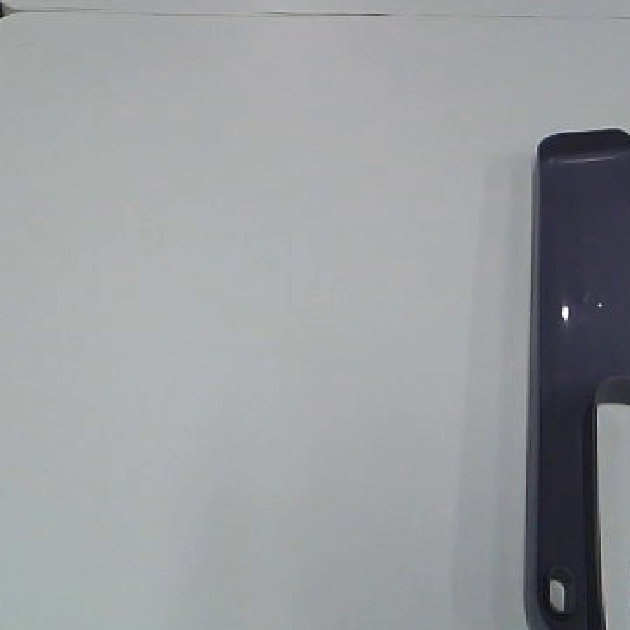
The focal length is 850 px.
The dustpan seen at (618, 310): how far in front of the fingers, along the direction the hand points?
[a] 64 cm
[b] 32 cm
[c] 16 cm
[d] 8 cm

b

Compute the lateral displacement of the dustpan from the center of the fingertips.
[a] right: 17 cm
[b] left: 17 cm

a

